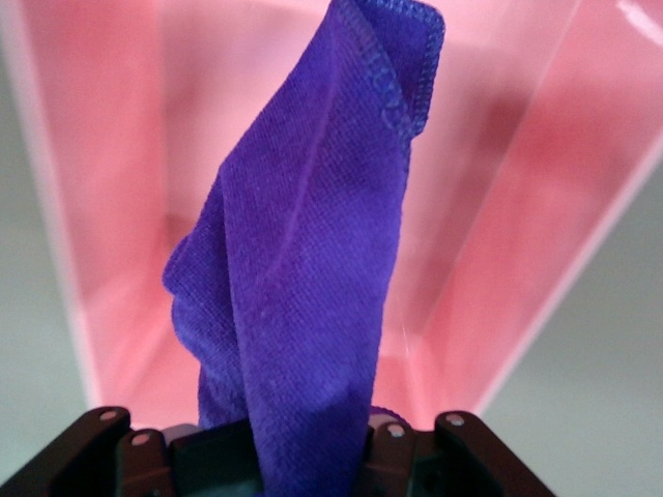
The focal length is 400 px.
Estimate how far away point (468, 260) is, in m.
0.283
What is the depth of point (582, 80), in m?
0.195
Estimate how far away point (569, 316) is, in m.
0.333
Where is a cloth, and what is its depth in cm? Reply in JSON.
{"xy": [311, 259], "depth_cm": 10.5}
